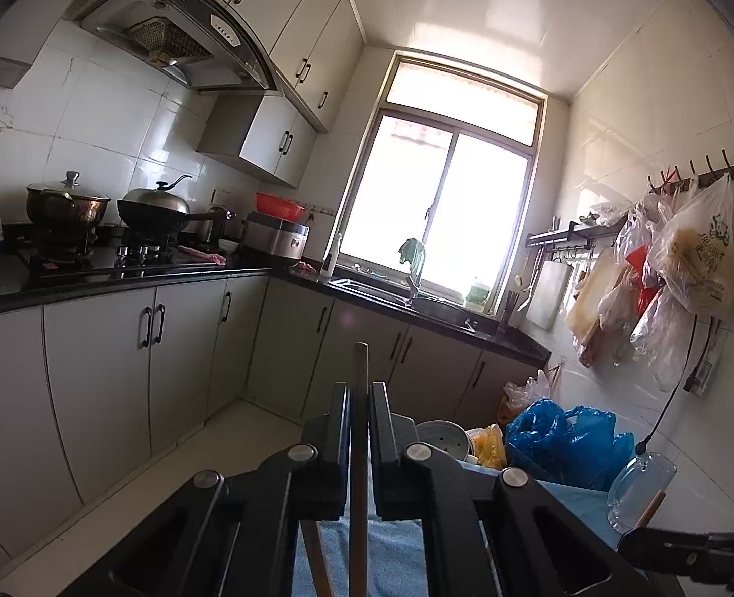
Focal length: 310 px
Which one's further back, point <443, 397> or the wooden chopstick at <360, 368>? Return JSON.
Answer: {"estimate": "point <443, 397>"}
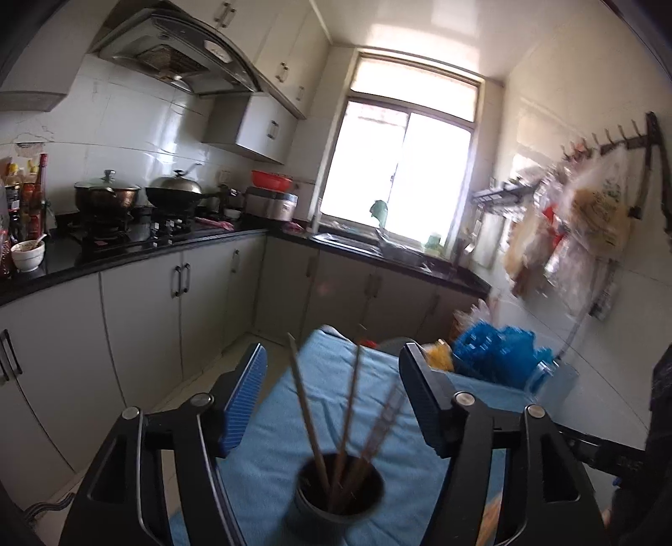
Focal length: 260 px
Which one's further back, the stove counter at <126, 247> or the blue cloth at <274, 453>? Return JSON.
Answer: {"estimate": "stove counter"}
